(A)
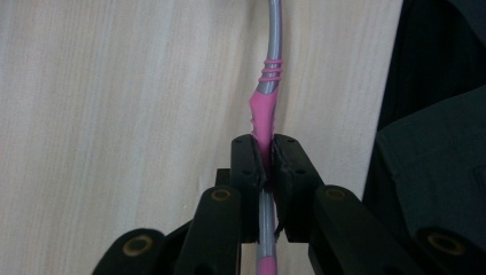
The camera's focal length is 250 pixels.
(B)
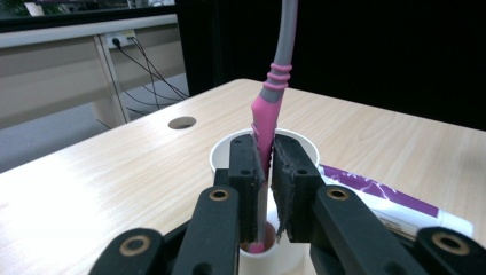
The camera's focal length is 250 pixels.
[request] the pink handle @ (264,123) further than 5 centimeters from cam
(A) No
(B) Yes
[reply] B
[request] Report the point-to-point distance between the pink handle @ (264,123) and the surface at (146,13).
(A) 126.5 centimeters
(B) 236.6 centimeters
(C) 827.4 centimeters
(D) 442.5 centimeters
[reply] A
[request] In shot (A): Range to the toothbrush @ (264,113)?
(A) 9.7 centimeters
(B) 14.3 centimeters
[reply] A
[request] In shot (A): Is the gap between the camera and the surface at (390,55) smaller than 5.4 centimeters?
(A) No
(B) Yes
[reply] A
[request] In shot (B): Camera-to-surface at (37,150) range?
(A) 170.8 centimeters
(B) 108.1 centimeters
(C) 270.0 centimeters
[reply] A
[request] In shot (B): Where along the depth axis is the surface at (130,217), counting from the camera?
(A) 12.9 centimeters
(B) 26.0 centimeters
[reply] B
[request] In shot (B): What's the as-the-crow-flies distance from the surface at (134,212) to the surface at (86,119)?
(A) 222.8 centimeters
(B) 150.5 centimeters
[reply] A
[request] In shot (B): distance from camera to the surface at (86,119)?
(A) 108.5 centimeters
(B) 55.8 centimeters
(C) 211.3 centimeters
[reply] C
